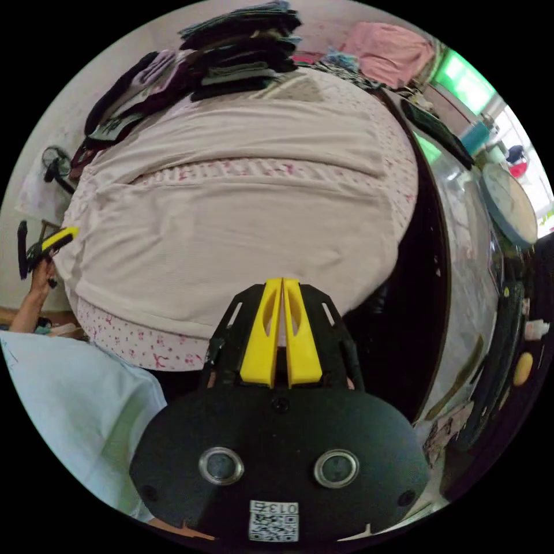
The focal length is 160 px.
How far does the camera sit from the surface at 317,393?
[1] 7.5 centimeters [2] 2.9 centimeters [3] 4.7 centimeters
[3] 4.7 centimeters
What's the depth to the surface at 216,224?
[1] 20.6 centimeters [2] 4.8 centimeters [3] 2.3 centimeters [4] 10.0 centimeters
[1] 20.6 centimeters
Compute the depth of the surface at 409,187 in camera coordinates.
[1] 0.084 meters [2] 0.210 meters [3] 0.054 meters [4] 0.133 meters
[2] 0.210 meters
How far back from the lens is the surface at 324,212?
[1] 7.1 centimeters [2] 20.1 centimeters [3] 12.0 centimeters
[2] 20.1 centimeters
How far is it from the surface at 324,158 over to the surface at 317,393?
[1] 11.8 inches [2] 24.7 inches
[1] 11.8 inches
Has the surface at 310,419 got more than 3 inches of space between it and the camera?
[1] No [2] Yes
[1] No
